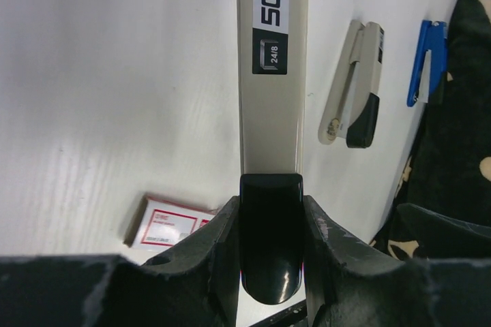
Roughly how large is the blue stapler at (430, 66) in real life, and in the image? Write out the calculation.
Physical size ≈ 13.6 cm
Edges: (424, 102), (439, 22)
Size in the image = sqrt((439 - 424)^2 + (102 - 22)^2) = 81 px
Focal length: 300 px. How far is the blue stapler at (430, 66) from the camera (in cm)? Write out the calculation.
Depth = focal length * physical size / size in the image = 300 * 13.6 / 81 = 50.4 cm
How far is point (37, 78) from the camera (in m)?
0.15
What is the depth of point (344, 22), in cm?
33.9
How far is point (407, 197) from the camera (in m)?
0.65
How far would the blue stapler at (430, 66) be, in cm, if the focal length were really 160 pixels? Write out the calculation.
Depth = focal length * physical size / size in the image = 160 * 13.6 / 81 = 26.9 cm
